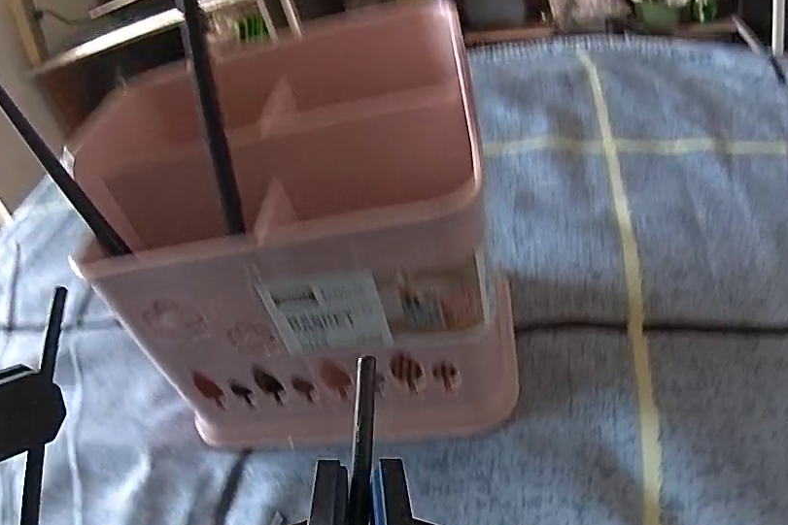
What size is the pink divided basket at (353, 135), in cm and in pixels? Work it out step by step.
Actual size ≈ 16.8 cm
Edges: (249, 48), (320, 443)
Apparent size = √((320 − 249)² + (443 − 48)²) = 401 px
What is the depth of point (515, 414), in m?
0.231
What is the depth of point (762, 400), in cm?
19.6
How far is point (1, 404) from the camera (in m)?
0.126
